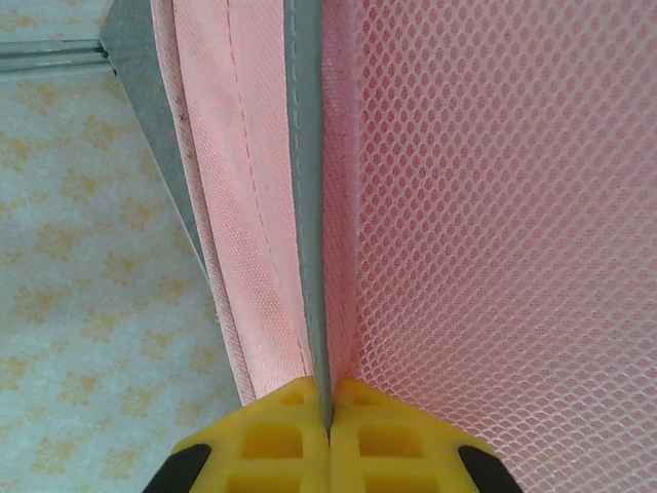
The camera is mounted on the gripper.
How far is it from the spot at pixel [171, 444] over to the spot at pixel [471, 443]?
Options: 124.7 cm | 76.0 cm
76.0 cm

Report the depth value at the spot at pixel [171, 444].
Options: 34.0 cm | 279.6 cm | 68.6 cm | 138.5 cm
68.6 cm

Estimate depth: the spot at pixel [10, 351].
Options: 32.2 cm | 55.2 cm
55.2 cm

is the spot at pixel [293, 388] nearer to camera compared to the spot at pixel [36, 339]
Options: Yes | No
Yes

